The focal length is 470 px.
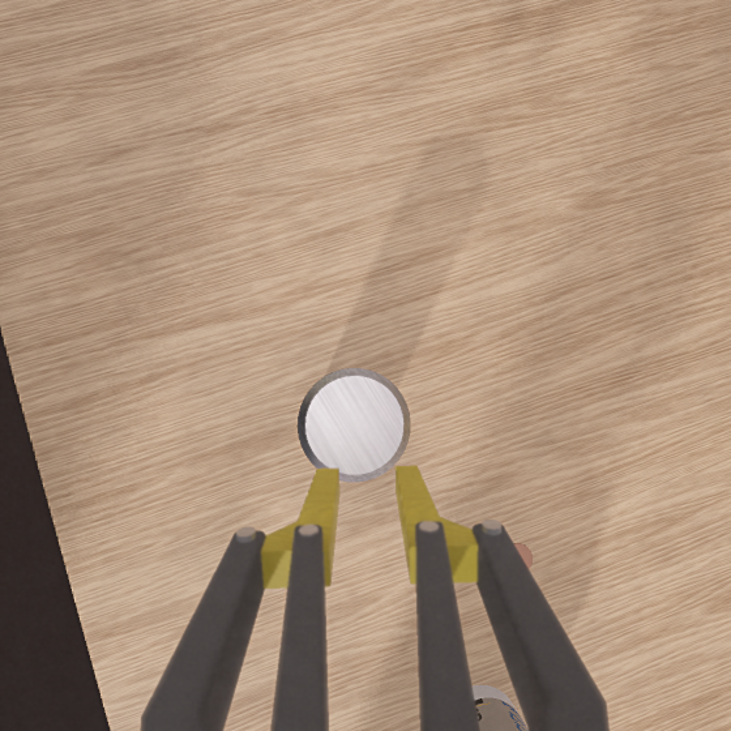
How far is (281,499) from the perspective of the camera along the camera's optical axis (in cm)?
34.0

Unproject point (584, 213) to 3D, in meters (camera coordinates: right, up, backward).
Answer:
(0.175, 0.122, -0.376)

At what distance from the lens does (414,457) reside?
349 millimetres

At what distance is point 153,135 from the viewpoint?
35.6cm

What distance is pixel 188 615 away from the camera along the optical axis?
12.93 inches

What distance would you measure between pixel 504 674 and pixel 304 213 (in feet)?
1.22

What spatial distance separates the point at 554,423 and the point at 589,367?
0.05 meters

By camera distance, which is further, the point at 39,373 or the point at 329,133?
the point at 329,133

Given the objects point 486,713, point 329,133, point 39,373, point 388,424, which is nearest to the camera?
point 388,424

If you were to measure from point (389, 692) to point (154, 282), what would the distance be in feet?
1.12

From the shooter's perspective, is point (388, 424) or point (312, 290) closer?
point (388, 424)

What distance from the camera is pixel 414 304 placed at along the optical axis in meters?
0.36

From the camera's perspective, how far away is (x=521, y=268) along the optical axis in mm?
368

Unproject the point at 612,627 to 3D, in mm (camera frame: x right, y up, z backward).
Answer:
(184, -195, -349)

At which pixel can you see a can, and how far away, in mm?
(354, 424), 215 mm

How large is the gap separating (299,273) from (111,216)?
0.475ft

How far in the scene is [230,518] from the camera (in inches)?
13.23

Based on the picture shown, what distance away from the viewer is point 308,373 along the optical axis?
13.74 inches
